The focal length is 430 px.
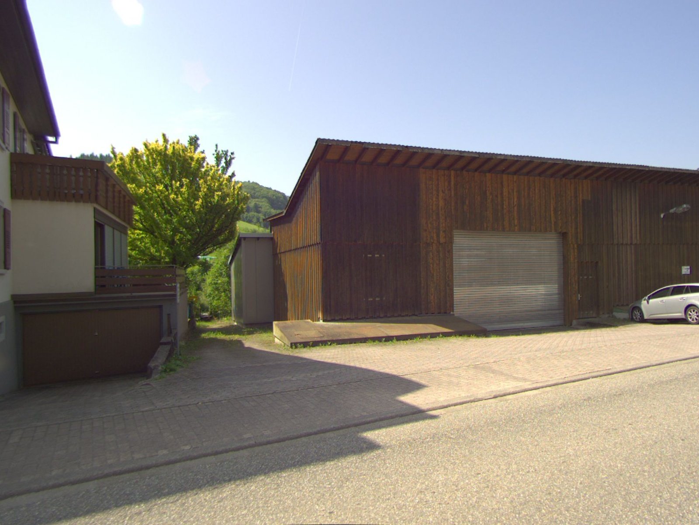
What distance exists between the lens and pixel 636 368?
24.2 feet

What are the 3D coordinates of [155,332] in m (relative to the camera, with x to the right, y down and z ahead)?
(-6.31, 2.17, 13.80)

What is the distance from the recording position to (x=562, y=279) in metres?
20.7

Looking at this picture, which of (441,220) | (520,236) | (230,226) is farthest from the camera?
(230,226)

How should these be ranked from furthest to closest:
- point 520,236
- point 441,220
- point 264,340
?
1. point 520,236
2. point 441,220
3. point 264,340

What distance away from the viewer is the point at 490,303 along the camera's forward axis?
1947cm

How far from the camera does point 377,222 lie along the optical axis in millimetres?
17150

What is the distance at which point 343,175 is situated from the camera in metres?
16.7

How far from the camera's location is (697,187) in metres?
24.0

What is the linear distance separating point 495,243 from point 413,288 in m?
4.77

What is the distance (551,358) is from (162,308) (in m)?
11.4

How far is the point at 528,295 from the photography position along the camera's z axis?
795 inches

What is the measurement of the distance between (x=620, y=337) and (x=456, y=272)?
8.64 m

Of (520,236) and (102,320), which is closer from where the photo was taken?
(102,320)

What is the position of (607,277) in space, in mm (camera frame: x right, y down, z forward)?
(12814, 701, 21724)

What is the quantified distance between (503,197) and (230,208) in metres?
14.8

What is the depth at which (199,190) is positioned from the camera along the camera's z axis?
21.7 m

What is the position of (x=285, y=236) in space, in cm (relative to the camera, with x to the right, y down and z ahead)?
(-327, -127, 2166)

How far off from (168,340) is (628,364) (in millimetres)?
10385

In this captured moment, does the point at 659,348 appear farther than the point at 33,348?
No

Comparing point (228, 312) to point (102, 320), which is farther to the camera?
point (228, 312)

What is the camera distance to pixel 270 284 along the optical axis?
25.5 metres

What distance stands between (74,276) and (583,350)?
531 inches
